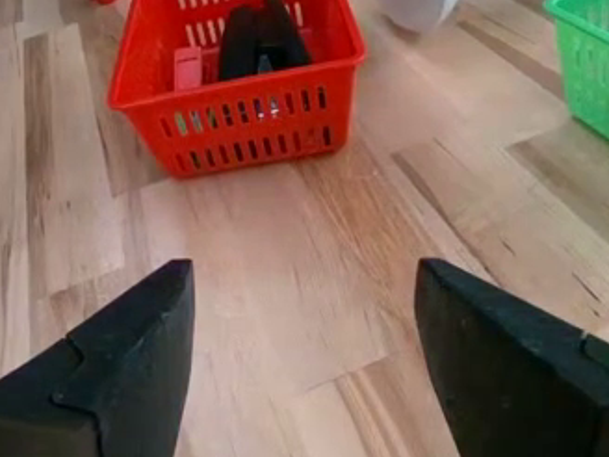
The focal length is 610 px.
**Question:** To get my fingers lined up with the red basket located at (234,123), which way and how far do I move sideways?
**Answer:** 2.0 cm left

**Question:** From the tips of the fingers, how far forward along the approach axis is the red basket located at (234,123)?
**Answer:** about 17.6 cm

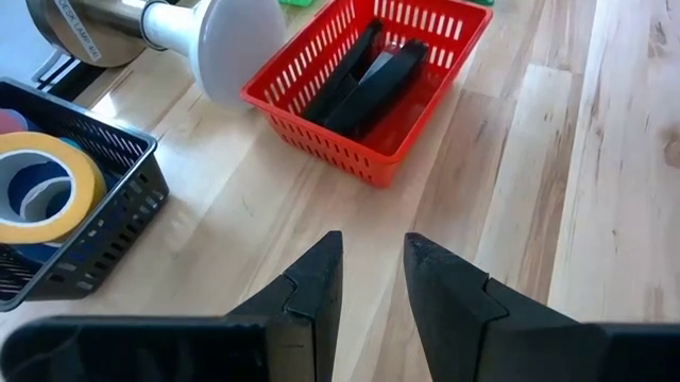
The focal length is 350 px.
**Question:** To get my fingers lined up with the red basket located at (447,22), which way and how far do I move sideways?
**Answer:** 6.9 cm right

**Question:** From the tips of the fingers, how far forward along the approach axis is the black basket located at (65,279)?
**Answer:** about 6.6 cm

